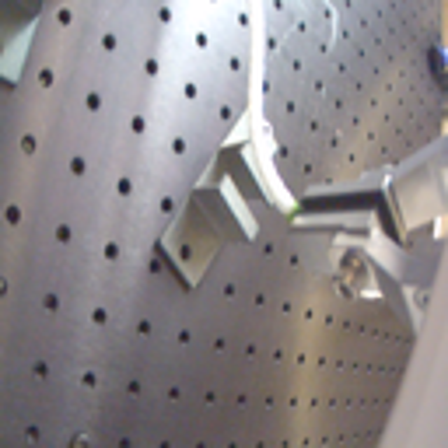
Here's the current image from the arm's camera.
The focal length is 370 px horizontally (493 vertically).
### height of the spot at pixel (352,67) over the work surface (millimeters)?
Its height is 0 mm.

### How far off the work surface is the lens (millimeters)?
The camera is at 171 mm.

